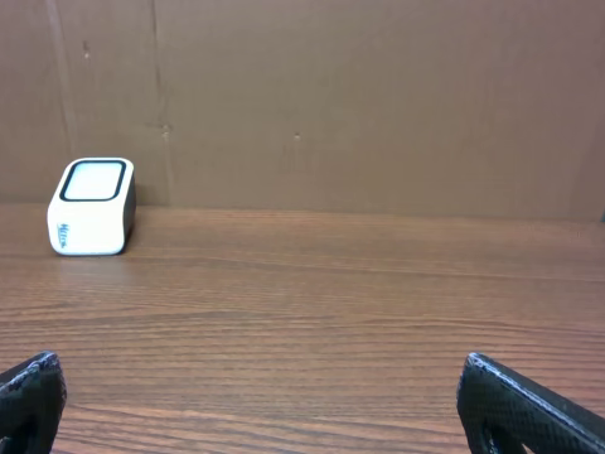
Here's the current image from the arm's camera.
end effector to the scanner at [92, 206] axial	38.0 cm
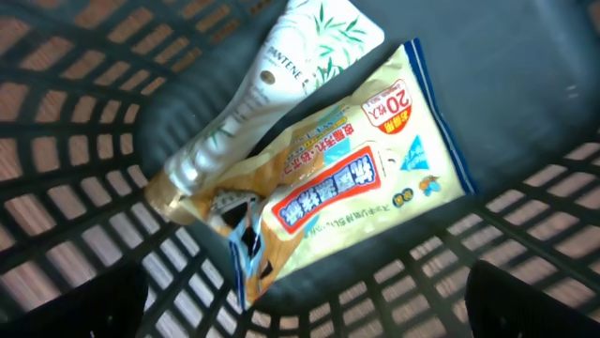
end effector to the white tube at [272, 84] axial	14.6 cm
